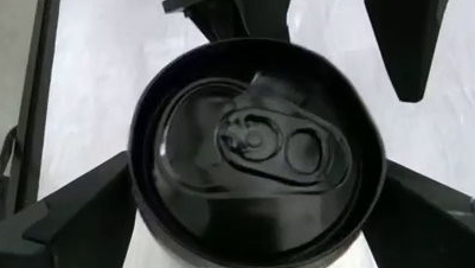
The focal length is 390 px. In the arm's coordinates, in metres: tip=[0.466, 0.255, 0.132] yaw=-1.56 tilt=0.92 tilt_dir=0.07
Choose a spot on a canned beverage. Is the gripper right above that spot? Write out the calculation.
Canned beverage: at (256, 151)
Where the gripper would land: (245, 176)
Gap right in the picture ≈ 0.002 m
Gap up in the picture ≈ -0.003 m
Picture right, in the arm's axes = (cos(yaw), sin(yaw)) = (cos(-1.56), sin(-1.56)) = (0.011, -1.000)
Picture up, in the arm's axes = (-sin(yaw), cos(yaw)) = (1.000, 0.011)
Move = gap right · picture right + gap up · picture up = 0.002 · (0.011, -1.000) + (-0.003) · (1.000, 0.011) = (-0.003, -0.002) m
New position = tip + move = (0.466, 0.255) + (-0.003, -0.002) = (0.463, 0.253) m
Distance to move = √((-0.003)² + (-0.002)²) = 0.004 m
Lined up (within 0.02 m)? 0.004 < 0.02, so yes
